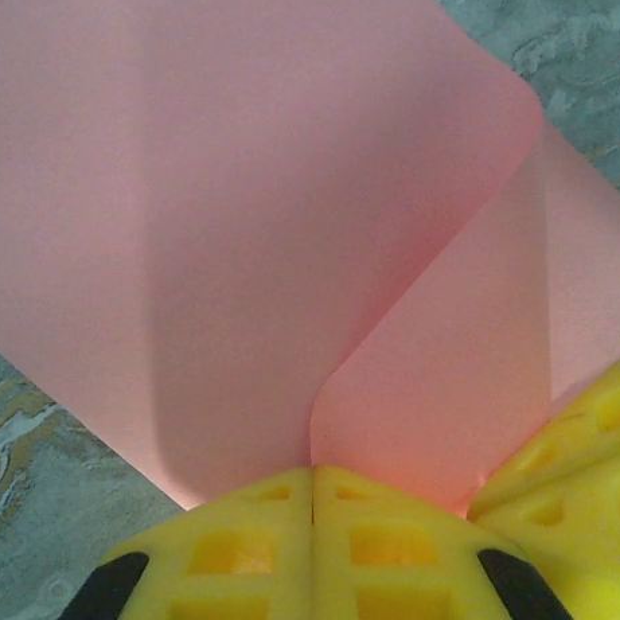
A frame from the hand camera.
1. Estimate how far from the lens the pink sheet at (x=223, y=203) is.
It's 9.0 cm away.
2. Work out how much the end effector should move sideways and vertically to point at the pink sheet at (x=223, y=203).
Shift 1.5 cm to the left and 4.7 cm up.
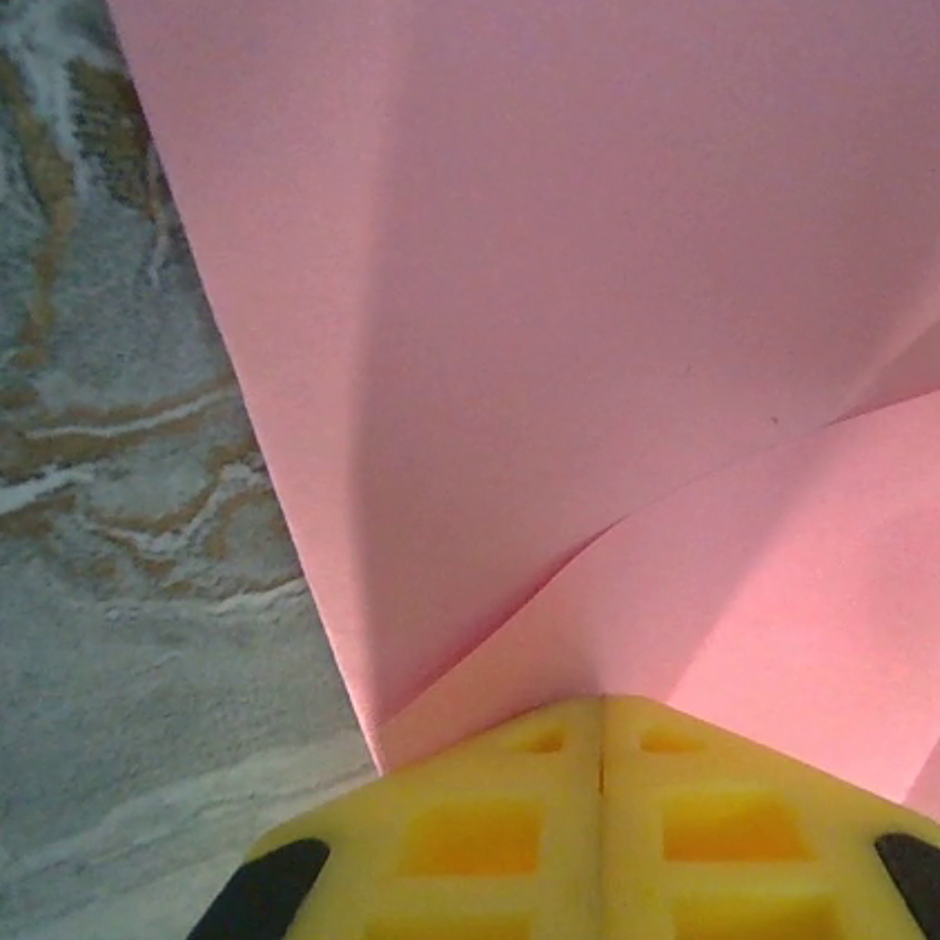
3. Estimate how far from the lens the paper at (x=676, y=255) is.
It's 8.3 cm away.
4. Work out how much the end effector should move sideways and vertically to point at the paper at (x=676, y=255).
Shift 0.8 cm to the right and 5.0 cm up.
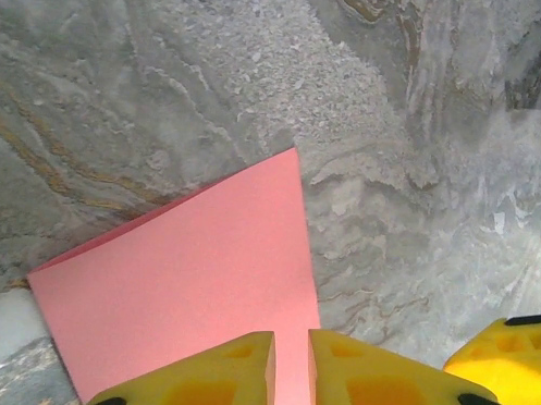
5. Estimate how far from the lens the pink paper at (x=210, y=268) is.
It's 14.3 cm away.
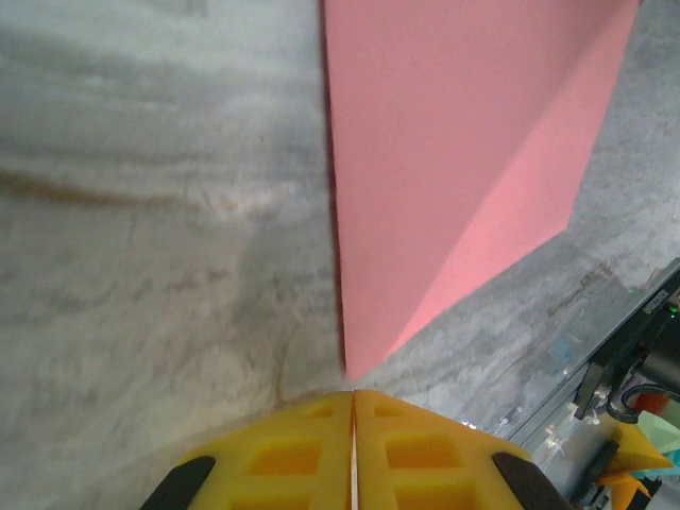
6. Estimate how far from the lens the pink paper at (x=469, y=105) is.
It's 8.1 cm away.
